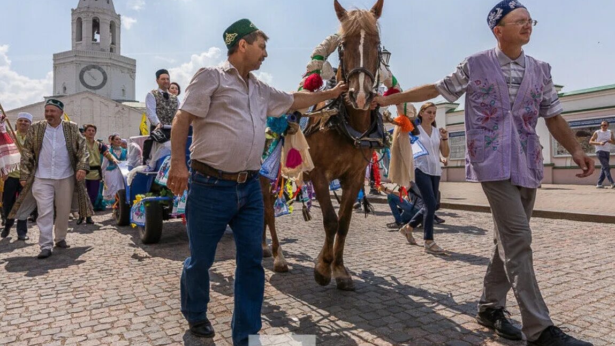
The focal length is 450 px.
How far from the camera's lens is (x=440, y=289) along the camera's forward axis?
4.21 m

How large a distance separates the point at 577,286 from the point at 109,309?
4112mm

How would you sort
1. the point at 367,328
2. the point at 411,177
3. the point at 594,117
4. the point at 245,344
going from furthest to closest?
the point at 594,117, the point at 411,177, the point at 367,328, the point at 245,344

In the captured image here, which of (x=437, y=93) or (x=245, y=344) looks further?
(x=437, y=93)

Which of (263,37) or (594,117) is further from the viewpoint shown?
(594,117)

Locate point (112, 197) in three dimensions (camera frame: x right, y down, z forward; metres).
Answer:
(-4.63, 0.58, 10.32)

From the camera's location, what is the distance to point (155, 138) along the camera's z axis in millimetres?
6331

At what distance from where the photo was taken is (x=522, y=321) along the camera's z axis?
9.44 ft

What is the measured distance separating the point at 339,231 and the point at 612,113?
18.6 meters

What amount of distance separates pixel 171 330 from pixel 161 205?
3.69 m

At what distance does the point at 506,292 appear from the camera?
315cm

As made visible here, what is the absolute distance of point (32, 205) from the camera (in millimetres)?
6514

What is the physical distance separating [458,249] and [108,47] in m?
65.9

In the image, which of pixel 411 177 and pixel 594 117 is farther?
pixel 594 117

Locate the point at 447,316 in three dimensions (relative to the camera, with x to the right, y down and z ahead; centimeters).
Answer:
(106, 109, 347)

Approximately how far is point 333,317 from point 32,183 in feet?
16.0

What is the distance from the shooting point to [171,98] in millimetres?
6704

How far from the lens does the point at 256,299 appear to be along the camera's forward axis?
2825mm

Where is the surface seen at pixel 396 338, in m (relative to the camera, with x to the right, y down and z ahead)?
(0.59, 1.10, 3.02)

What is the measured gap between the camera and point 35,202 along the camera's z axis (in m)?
6.50

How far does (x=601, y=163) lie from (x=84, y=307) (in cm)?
1768

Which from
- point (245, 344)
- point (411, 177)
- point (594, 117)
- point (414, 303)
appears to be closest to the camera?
point (245, 344)

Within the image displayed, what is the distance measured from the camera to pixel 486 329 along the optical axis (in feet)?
10.5
